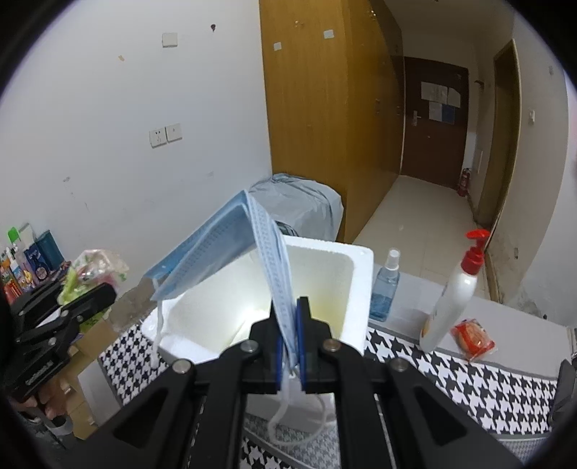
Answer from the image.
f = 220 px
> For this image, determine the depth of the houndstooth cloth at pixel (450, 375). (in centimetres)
roughly 21.9 centimetres
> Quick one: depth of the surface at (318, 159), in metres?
roughly 1.319 metres
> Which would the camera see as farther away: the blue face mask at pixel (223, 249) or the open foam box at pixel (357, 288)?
the open foam box
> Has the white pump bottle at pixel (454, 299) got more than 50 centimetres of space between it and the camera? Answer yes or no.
no
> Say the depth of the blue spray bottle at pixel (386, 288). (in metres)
roughly 0.298 metres
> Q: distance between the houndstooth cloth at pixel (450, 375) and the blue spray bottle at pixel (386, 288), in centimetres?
roughly 18.2 centimetres
